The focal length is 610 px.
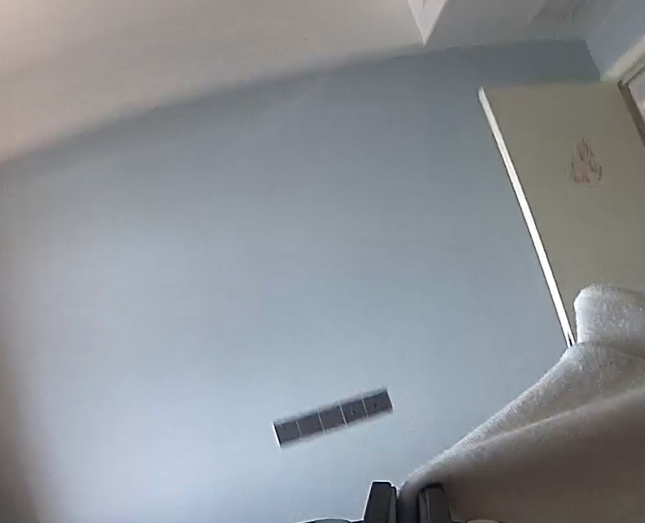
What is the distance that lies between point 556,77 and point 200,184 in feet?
5.66

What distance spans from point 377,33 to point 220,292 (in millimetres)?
1341

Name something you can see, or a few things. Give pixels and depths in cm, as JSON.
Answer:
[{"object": "switch panel", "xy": [332, 418], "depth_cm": 221.6}, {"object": "open door", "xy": [580, 180], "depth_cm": 243.4}, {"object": "blue wall", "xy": [210, 296], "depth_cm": 229.8}]

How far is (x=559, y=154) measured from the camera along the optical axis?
8.091 feet

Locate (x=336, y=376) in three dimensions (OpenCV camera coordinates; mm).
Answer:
(48, 428, 2258)

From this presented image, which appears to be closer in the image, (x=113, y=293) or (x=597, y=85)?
(x=113, y=293)

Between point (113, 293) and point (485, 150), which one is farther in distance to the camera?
point (485, 150)

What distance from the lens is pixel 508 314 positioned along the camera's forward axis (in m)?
2.33

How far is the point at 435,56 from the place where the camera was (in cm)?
269.1

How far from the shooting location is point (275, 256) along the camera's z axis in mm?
2359

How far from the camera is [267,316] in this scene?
7.532 feet

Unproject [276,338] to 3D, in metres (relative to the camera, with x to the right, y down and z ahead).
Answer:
(-0.175, 0.286, 2.277)

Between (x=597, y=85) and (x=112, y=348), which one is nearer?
(x=112, y=348)

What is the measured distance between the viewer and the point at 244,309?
229.7 centimetres

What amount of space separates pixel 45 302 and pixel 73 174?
53.5 centimetres

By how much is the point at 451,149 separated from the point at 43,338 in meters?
1.83

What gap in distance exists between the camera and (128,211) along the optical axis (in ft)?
7.75

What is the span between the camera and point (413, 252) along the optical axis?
2400mm
